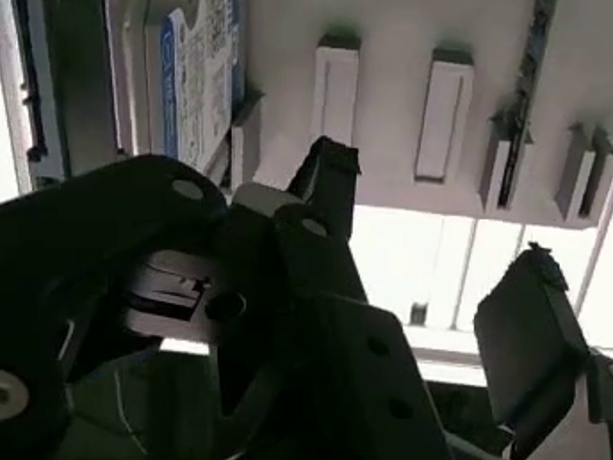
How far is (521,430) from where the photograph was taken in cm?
12.1

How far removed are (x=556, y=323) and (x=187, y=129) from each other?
0.448 feet

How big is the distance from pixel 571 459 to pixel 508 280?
0.053m

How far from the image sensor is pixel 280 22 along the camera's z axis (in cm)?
29.6

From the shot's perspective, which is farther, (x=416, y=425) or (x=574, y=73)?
(x=574, y=73)

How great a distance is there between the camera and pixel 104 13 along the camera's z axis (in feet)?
0.506

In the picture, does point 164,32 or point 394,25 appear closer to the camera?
point 164,32

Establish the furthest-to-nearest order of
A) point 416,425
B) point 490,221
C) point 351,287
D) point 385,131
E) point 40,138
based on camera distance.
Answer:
point 490,221
point 385,131
point 40,138
point 351,287
point 416,425

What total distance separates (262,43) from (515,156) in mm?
114

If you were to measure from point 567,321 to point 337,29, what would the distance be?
199mm

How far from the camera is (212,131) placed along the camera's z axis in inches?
10.12

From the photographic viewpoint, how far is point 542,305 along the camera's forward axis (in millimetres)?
132

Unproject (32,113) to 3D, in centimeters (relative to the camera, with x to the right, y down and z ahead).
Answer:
(-6.1, -2.6, 16.9)

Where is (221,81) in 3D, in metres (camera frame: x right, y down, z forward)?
(-0.030, -0.054, 0.265)

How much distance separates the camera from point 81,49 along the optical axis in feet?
0.521

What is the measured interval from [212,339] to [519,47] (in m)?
0.227

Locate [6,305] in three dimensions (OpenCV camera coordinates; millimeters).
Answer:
(-30, 8, 74)

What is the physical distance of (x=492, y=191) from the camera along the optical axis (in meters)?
0.296

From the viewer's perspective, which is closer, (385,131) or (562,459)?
(562,459)

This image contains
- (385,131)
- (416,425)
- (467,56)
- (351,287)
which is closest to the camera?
(416,425)

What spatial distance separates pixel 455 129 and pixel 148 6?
0.159 metres

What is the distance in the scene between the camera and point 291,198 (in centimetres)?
12.5

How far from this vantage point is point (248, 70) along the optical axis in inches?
12.11
